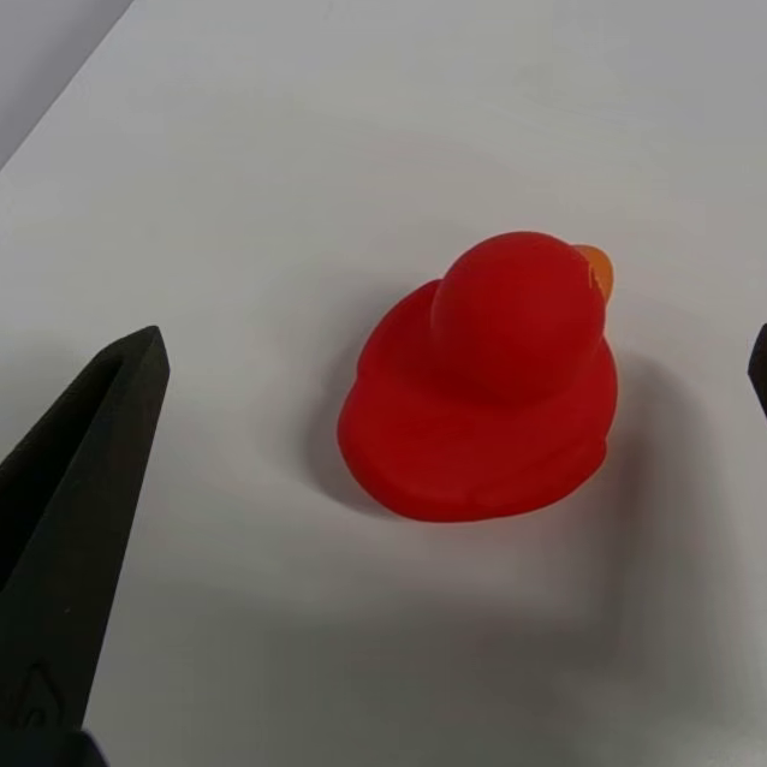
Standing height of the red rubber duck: 1.6 in.
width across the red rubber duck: 1.8 in.
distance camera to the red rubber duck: 4.8 in.
